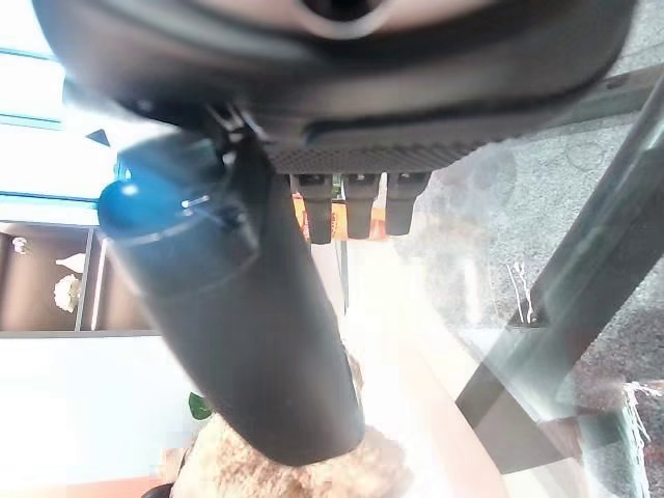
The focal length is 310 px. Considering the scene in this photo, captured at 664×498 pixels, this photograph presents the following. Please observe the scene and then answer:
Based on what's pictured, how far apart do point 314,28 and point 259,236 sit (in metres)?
0.034

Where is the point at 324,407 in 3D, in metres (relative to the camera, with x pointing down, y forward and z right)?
(0.043, 0.091, -0.002)

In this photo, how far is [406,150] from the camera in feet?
0.210

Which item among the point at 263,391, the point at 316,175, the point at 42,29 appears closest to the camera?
the point at 42,29

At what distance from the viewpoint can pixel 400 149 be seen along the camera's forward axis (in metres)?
0.063

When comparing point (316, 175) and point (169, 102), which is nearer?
point (169, 102)

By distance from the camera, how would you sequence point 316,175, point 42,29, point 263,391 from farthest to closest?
1. point 316,175
2. point 263,391
3. point 42,29

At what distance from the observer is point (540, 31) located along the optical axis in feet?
0.134

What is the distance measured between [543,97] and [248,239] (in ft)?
0.176

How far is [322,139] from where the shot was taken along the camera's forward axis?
0.057m

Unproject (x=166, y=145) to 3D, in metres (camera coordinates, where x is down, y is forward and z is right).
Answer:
(-0.019, 0.053, -0.028)

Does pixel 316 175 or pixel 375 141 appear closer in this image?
pixel 375 141

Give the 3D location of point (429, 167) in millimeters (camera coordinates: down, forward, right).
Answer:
(-22, 77, 24)

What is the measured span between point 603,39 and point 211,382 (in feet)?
0.306

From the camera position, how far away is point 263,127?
55mm

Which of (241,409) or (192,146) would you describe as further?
(241,409)

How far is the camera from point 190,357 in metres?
0.067

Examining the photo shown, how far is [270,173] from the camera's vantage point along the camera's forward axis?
0.207ft

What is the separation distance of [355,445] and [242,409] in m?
0.053

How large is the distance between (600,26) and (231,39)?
50mm

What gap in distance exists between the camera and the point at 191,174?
0.177ft

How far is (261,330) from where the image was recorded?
69 millimetres
